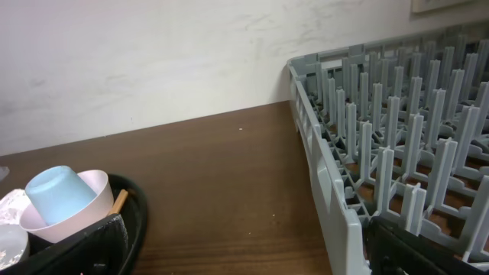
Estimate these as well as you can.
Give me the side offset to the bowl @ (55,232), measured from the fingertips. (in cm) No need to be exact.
To line the gripper up with the bowl @ (55,232), it needs to move 24 cm left.
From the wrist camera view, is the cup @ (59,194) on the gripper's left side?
yep
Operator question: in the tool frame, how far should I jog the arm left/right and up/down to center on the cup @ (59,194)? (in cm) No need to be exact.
The in-plane displacement from the gripper axis to the cup @ (59,194) amounts to 24 cm left and 13 cm down.
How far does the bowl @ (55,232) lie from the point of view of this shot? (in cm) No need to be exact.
From the viewpoint of this photo, the bowl @ (55,232) is 32 cm away.
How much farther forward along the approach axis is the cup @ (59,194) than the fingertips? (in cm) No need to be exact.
Ignoring sideways offset, the cup @ (59,194) is ahead of the fingertips along the tool axis by 19 cm.
